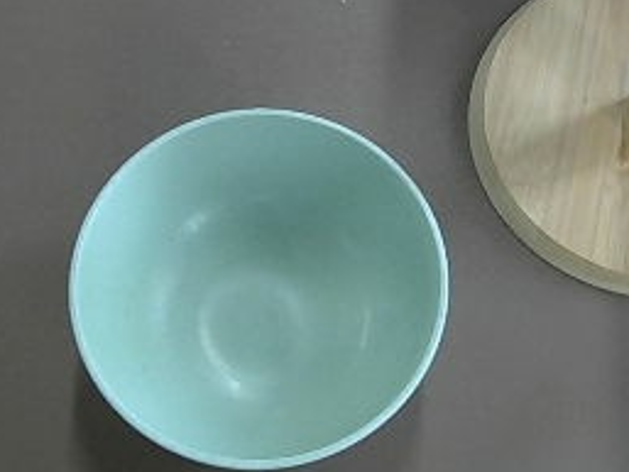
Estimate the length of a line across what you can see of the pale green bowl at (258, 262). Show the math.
Actual size ≈ 13.3 cm
Edges: (69, 289), (446, 289)
Size in pixels = 446 - 69 = 377 px
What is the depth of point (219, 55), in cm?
49.3
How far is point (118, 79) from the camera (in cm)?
48.8
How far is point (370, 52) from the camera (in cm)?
49.4
